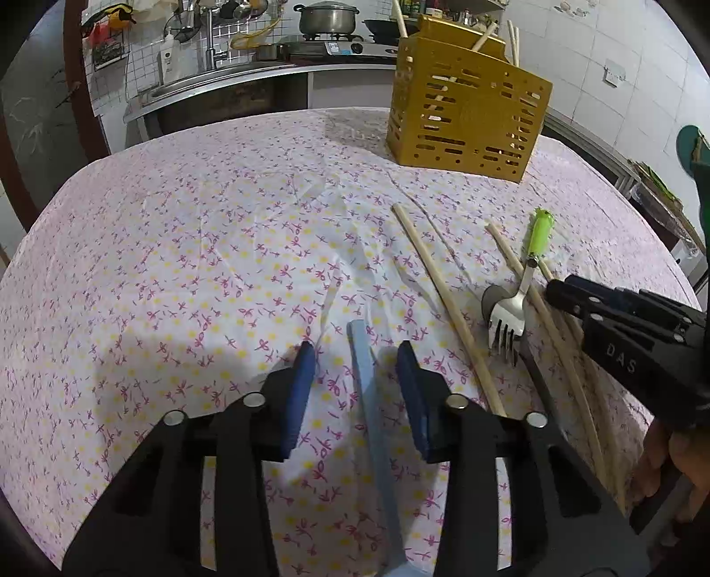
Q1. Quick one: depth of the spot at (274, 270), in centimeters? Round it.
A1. 15 cm.

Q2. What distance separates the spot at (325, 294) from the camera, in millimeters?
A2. 145 mm.

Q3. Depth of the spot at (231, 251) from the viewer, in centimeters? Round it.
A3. 16 cm.

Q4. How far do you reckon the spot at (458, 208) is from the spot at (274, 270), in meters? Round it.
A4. 0.15 m.

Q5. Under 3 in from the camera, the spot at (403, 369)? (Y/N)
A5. N.

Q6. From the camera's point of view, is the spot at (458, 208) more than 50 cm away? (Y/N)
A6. N.

